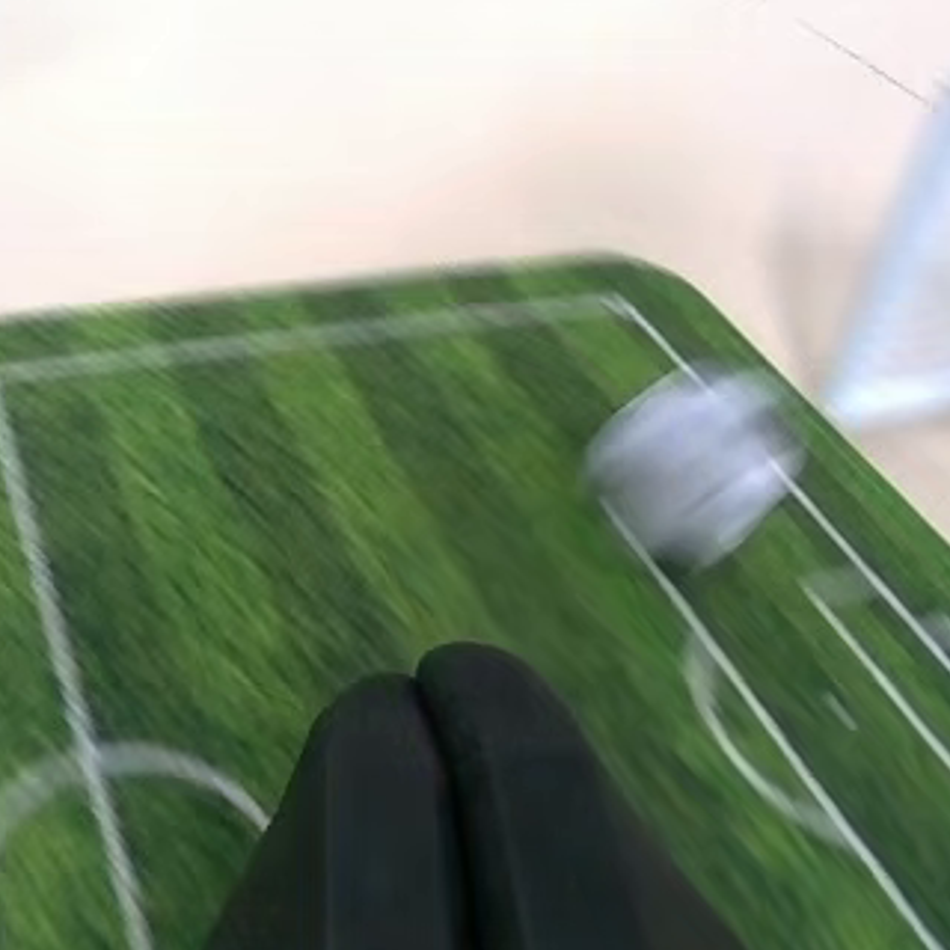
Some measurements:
the soccer ball aperture needed: 0.03 m
the soccer ball depth: 0.16 m
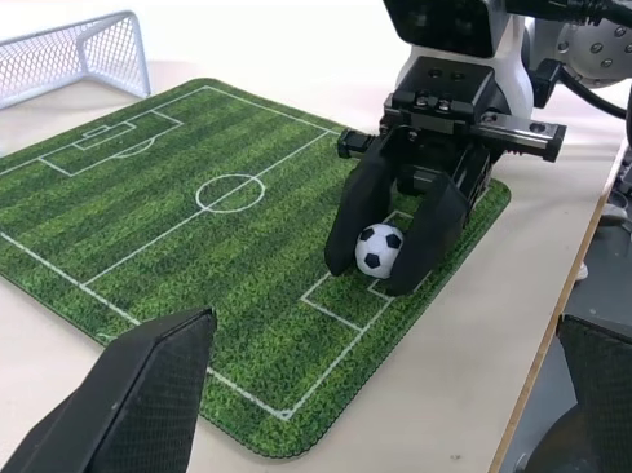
the soccer ball depth: 0.20 m
